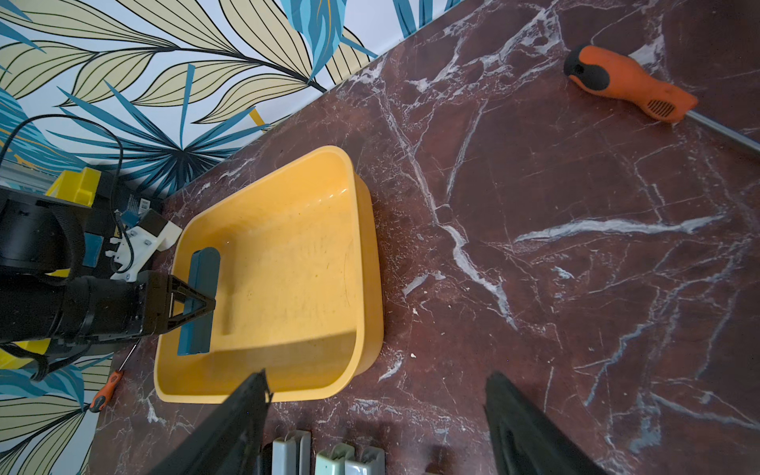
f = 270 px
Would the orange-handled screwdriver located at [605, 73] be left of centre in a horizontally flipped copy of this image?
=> yes
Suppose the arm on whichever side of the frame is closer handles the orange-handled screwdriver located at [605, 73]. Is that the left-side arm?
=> no
